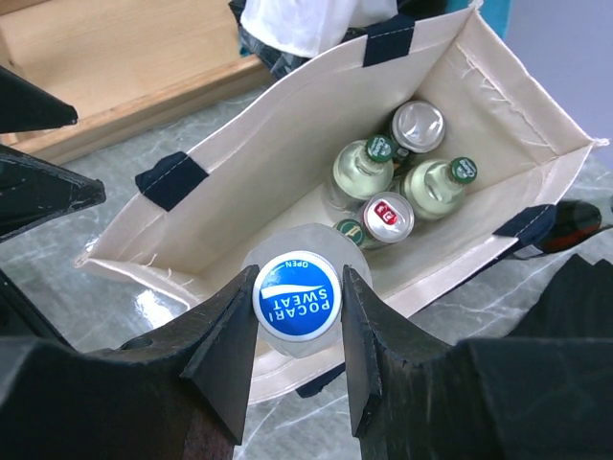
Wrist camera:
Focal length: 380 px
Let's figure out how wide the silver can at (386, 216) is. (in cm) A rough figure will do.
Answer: 5cm
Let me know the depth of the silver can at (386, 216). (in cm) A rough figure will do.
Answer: 38cm
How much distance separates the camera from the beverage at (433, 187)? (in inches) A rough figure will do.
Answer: 15in
